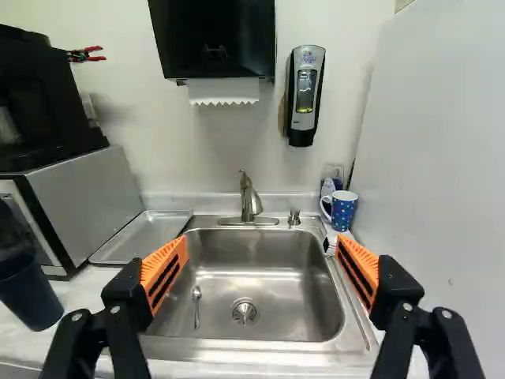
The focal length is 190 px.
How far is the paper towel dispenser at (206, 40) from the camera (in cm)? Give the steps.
Real size ~ 26.4 cm
Edges: (155, 40), (274, 40)
Size in the image = 274 - 155 = 119 px
Depth = focal length * real size / size in the image = 190 * 26.4 / 119 = 42.2 cm
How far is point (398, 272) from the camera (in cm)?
12.0
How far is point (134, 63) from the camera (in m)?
0.608
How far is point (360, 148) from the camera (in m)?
0.633
